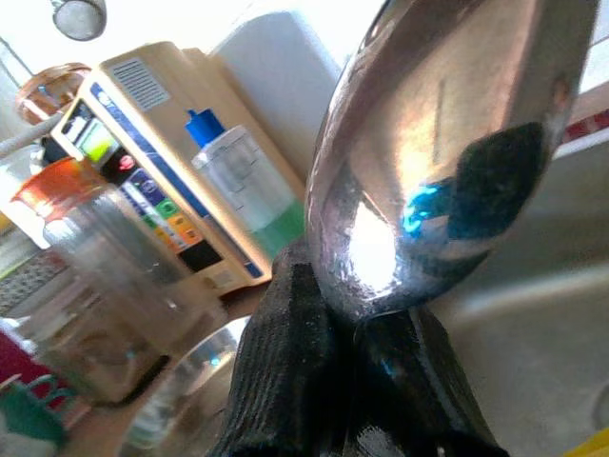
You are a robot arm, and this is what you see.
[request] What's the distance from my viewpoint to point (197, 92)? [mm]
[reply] 423
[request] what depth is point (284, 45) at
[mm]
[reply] 457
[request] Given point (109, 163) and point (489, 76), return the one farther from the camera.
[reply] point (109, 163)
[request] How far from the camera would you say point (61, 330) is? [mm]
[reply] 419
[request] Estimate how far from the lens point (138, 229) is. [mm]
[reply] 433
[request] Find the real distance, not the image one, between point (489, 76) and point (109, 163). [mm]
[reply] 437
